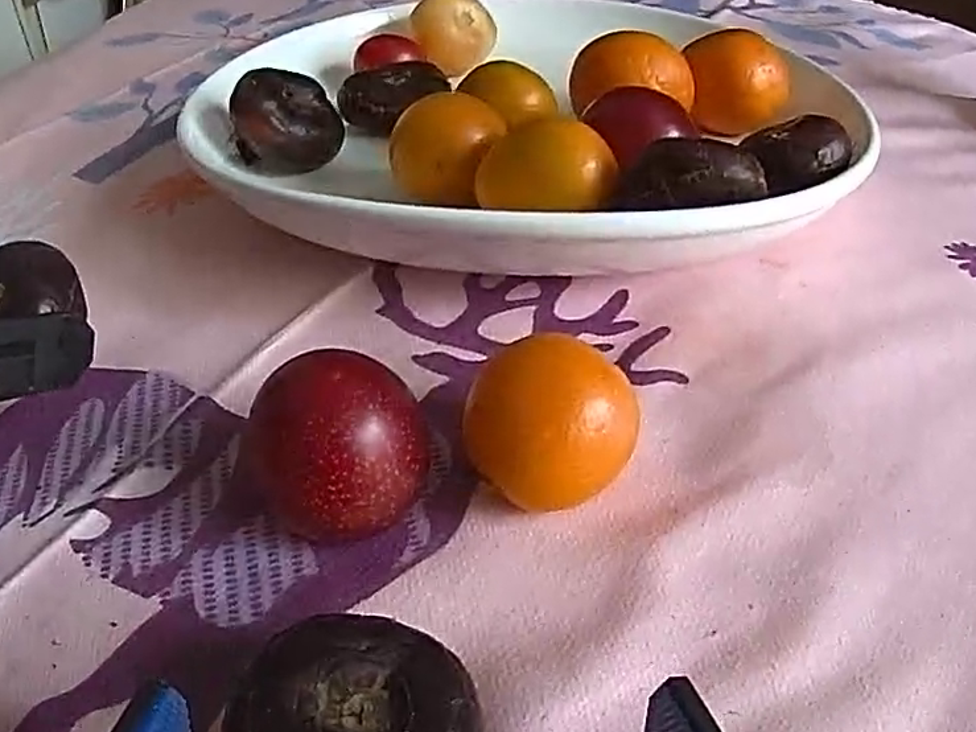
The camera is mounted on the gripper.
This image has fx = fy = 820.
The real-world width of the big orange at (550,426) is close to 35 millimetres.
The vector from the plum at (351,724) to the big orange at (550,426) has a length of 69 millimetres.
